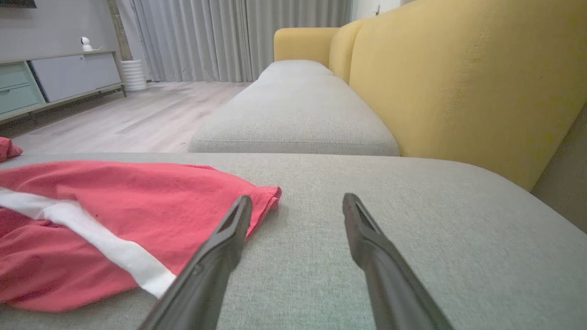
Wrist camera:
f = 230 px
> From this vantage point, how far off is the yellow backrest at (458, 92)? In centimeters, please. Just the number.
44.2
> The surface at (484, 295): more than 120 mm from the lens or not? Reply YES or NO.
YES.
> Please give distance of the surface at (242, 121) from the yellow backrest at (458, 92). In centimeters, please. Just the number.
49.3
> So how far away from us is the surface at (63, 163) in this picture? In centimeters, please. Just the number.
21.1
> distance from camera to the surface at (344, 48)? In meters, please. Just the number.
1.530
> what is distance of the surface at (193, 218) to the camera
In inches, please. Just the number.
8.0
